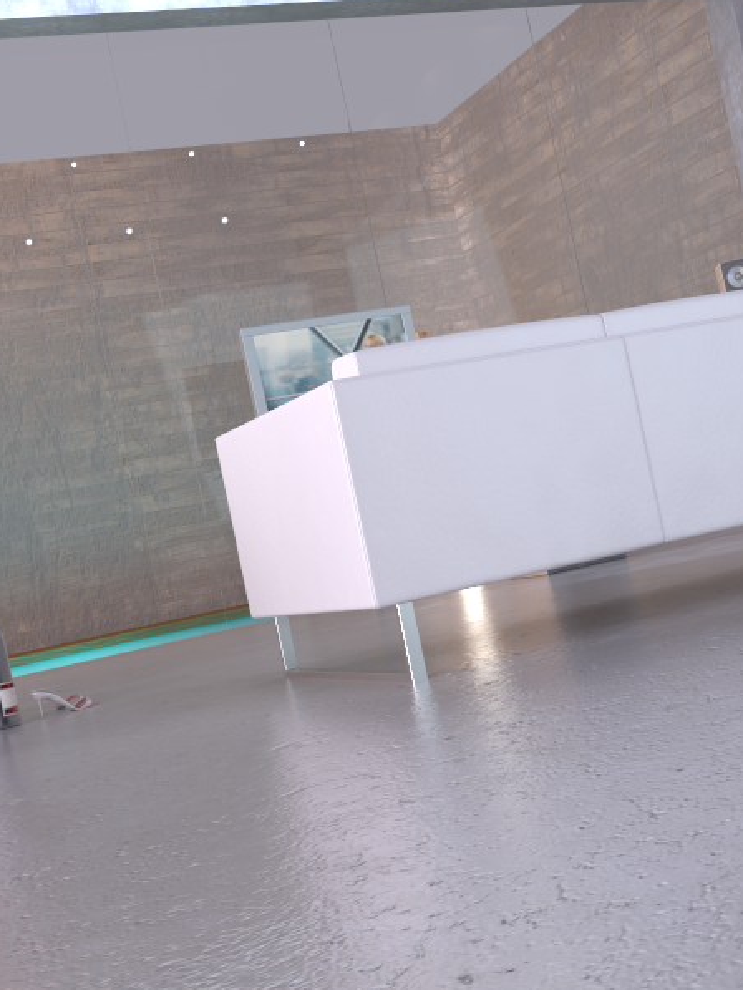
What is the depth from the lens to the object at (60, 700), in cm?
492.2
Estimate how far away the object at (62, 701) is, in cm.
473.8
